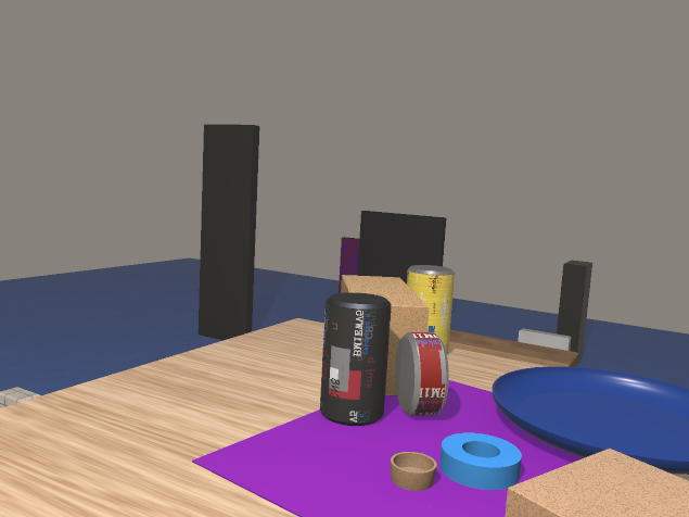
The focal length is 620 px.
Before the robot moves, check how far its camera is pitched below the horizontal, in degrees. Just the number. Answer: 8
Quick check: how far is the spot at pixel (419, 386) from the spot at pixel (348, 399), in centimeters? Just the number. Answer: 7
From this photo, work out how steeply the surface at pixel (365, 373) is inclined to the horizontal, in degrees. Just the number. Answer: 90
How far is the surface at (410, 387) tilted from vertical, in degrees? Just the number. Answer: 1
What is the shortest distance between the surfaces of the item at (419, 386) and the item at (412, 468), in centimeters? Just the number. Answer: 9
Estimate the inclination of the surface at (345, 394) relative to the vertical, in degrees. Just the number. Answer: 0
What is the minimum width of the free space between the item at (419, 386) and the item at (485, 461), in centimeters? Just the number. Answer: 6
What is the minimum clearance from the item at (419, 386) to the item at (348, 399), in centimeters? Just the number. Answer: 2
